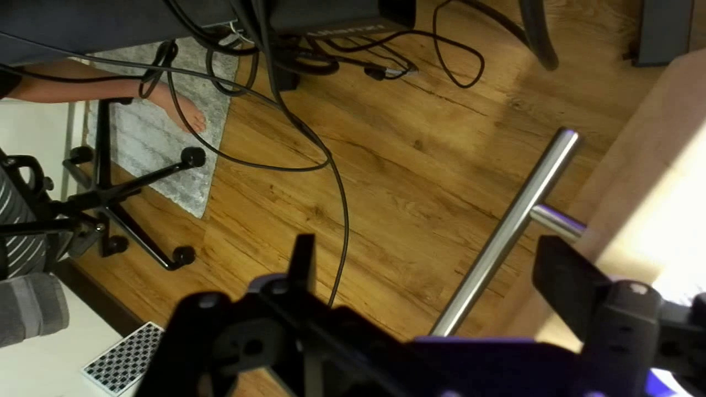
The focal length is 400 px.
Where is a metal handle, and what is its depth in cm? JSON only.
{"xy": [555, 159], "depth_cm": 17.4}
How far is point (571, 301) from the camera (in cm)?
13.5
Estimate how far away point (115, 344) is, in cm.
154.9
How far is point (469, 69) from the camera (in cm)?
94.2
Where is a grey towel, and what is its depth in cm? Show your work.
Position in the image: (33, 298)
Edges: (21, 276), (36, 335)
Size in the image = √((36 − 21)² + (335 − 276)²) = 61 px
Physical size ≈ 14.8 cm
Depth = focal length × physical size ÷ size in the image = 400 × 14.8 ÷ 61 = 97.0 cm
